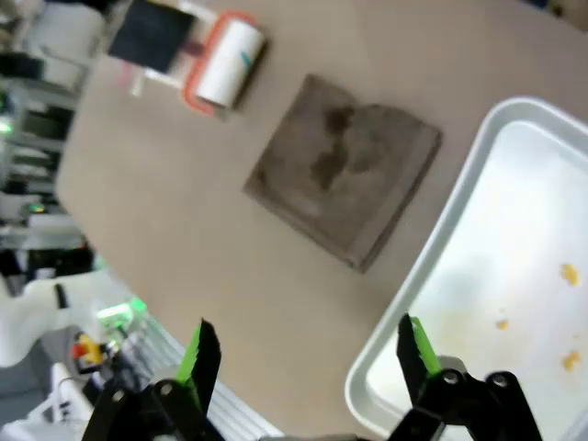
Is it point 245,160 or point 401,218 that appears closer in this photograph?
point 401,218

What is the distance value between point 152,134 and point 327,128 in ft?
0.999

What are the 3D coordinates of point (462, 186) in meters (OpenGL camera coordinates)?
(0.149, 0.036, -0.270)

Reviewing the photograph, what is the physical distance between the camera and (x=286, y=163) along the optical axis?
1.200ft

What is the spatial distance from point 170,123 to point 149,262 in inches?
8.50

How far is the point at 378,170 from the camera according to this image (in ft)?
1.041

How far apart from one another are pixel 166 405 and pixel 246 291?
318mm

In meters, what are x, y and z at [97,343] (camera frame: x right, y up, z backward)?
(-0.490, -0.290, -0.706)

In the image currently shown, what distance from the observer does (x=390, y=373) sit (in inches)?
12.37

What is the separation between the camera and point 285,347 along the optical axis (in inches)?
14.87

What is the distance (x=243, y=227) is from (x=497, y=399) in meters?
0.354

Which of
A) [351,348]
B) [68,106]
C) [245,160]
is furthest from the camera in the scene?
[68,106]

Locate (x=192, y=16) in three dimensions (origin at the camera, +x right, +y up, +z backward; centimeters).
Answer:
(-12.2, 25.4, -33.7)

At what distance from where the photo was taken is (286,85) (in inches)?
14.96

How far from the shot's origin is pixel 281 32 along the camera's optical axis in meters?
0.385

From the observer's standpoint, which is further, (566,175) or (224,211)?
(224,211)

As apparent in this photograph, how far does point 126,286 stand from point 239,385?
0.265 meters

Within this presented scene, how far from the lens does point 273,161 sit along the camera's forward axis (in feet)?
1.220

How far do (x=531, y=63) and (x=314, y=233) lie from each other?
0.975 feet

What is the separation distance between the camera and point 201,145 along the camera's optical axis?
0.439 meters

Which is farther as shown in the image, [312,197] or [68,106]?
[68,106]

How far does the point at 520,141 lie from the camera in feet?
0.856

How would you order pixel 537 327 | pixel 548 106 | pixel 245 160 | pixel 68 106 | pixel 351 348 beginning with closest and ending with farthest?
pixel 548 106 → pixel 537 327 → pixel 351 348 → pixel 245 160 → pixel 68 106
